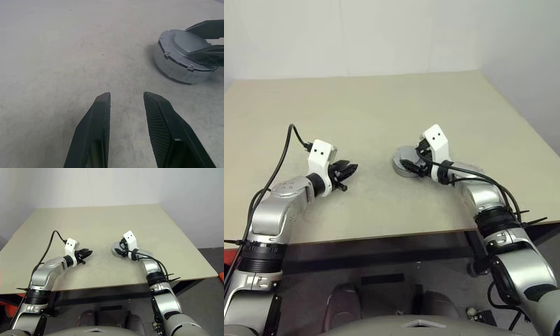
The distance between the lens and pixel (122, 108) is 16 cm.
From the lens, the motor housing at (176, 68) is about 18 cm away.
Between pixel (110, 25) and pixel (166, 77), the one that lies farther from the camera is pixel (110, 25).
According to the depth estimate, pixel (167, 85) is 19 cm from the camera.
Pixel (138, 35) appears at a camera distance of 26 cm.
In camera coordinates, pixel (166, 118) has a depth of 7 cm.
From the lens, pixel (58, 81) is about 17 cm away.
